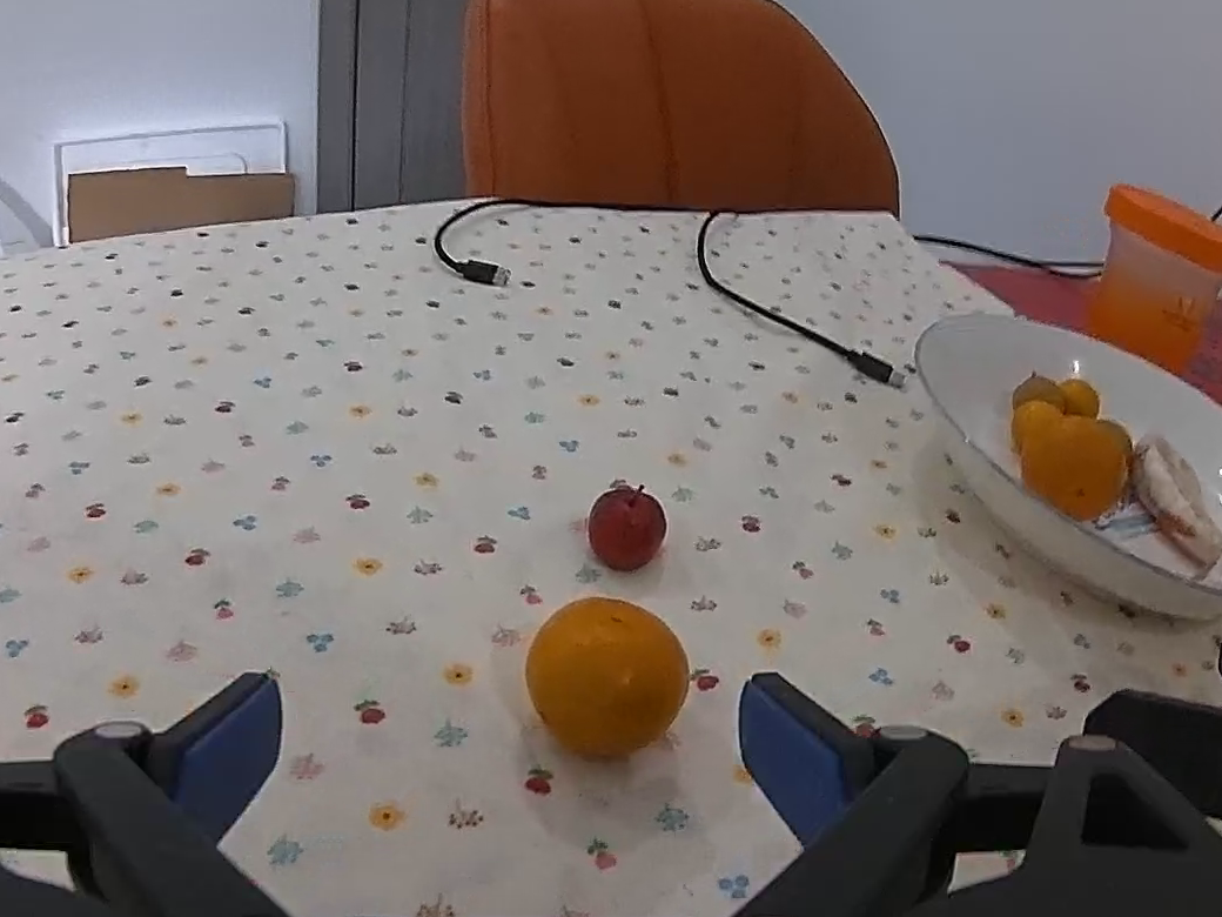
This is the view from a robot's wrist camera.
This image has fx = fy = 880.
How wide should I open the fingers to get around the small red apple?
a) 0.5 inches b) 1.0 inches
b

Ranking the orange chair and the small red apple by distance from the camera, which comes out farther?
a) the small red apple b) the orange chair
b

